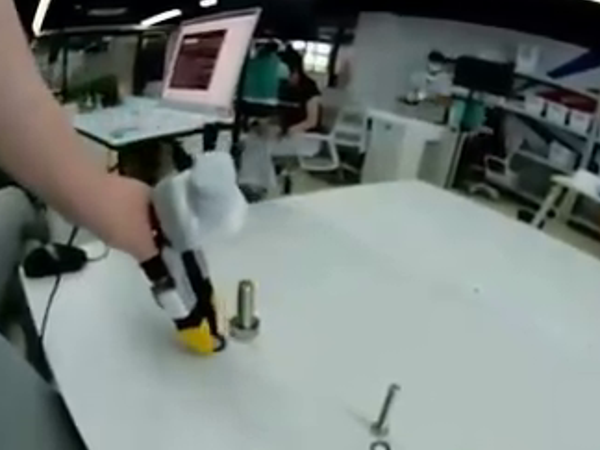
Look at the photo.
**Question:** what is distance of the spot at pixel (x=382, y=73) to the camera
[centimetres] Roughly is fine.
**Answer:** about 579cm

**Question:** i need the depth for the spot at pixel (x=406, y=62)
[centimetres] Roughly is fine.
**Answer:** about 549cm

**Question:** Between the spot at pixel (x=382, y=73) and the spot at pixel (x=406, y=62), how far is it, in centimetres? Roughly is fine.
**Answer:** about 44cm

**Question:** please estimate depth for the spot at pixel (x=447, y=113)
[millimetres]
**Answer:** about 4221mm

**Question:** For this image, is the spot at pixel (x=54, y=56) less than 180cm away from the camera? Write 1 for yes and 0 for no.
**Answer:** 0

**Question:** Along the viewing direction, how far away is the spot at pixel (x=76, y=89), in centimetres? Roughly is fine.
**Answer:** about 290cm

